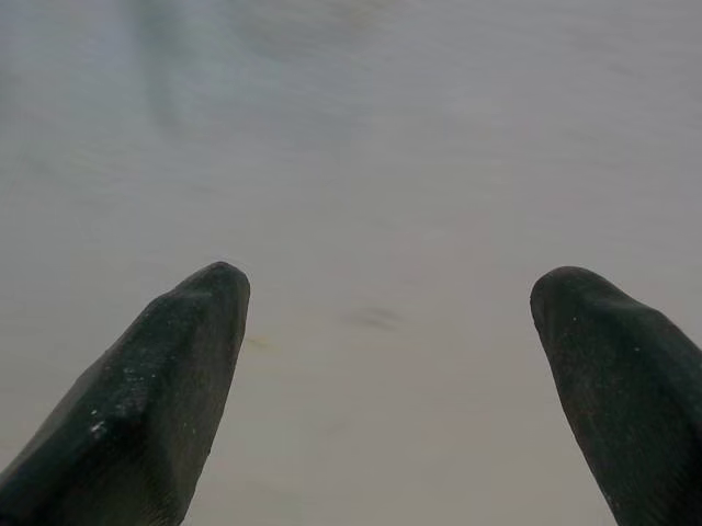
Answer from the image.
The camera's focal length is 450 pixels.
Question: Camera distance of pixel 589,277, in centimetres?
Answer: 9.0

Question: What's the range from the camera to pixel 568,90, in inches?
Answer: 6.7

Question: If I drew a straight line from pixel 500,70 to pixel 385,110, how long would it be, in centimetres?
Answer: 4.6

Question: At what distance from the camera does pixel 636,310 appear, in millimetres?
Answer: 74

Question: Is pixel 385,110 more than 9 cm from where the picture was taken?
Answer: Yes

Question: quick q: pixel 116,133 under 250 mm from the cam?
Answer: Yes

